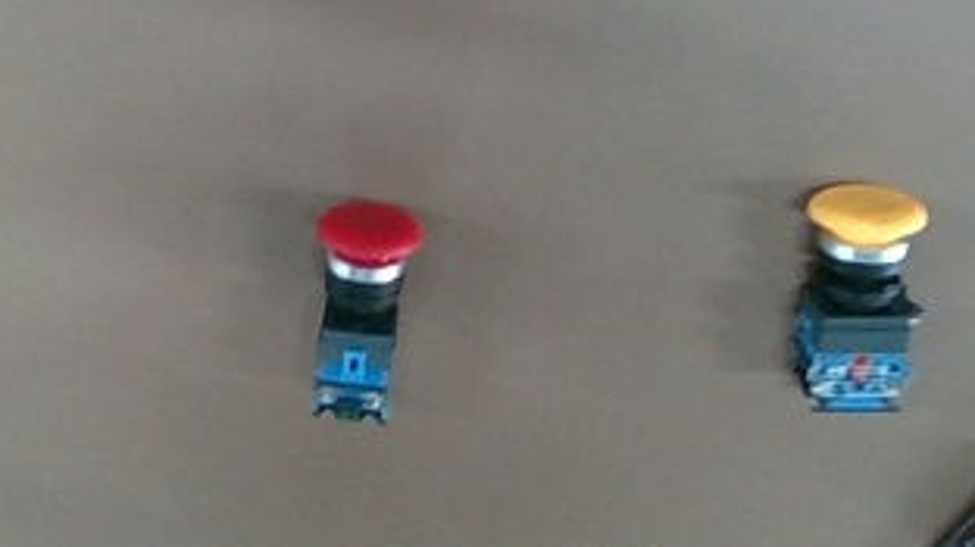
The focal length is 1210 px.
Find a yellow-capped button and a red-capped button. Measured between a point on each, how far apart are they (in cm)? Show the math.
Yellow-capped button: at (857, 214), depth ~ 42.6 cm
Red-capped button: at (370, 235), depth ~ 44.0 cm
Difference across the image ~ 17.2 cm
Depth difference = 44.0 - 42.6 = 1.4 cm
Distance = sqrt(difference across the image**2 + depth difference**2) = sqrt(17.2**2 + 1.4**2) = 17.3 cm
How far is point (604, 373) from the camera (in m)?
0.479
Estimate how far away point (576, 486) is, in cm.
49.6
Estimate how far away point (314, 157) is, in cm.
46.2
